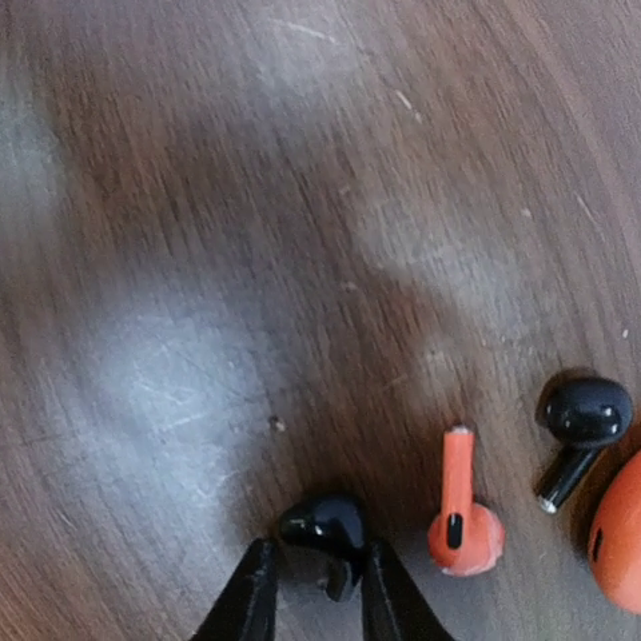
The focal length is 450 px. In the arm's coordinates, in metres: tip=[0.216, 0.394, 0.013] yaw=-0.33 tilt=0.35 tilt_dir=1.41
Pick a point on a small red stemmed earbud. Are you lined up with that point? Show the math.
Small red stemmed earbud: at (466, 534)
Spot straight below the gripper: (318, 560)
Gap right in the picture ≈ 0.031 m
Gap up in the picture ≈ 0.012 m
Picture right, in the arm's axes = (cos(yaw), sin(yaw)) = (cos(-0.33), sin(-0.33)) = (0.946, -0.324)
Picture up, in the arm's axes = (-sin(yaw), cos(yaw)) = (0.324, 0.946)
Move = gap right × picture right + gap up × picture up = 0.031 × (0.946, -0.324) + 0.012 × (0.324, 0.946) = (0.033, 0.001) m
Goal = tip + move = (0.216, 0.394) + (0.033, 0.001) = (0.249, 0.395) m
Distance to move = √(0.033² + 0.001²) = 0.033 m
Lined up (within 0.02 m)? 0.033 ≥ 0.02, so no
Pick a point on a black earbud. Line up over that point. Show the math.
Black earbud: at (326, 524)
Spot straight below the gripper: (318, 560)
Gap right in the picture ≈ 0.002 m
Gap up in the picture ≈ 0.015 m
Picture right, in the arm's axes = (cos(yaw), sin(yaw)) = (cos(-0.33), sin(-0.33)) = (0.946, -0.324)
Picture up, in the arm's axes = (-sin(yaw), cos(yaw)) = (0.324, 0.946)
Move = gap right × picture right + gap up × picture up = 0.002 × (0.946, -0.324) + 0.015 × (0.324, 0.946) = (0.007, 0.014) m
Goal = tip + move = (0.216, 0.394) + (0.007, 0.014) = (0.223, 0.408) m
Distance to move = √(0.007² + 0.014²) = 0.016 m
Lined up before the move (within 0.02 m)? 0.016 < 0.02, so yes
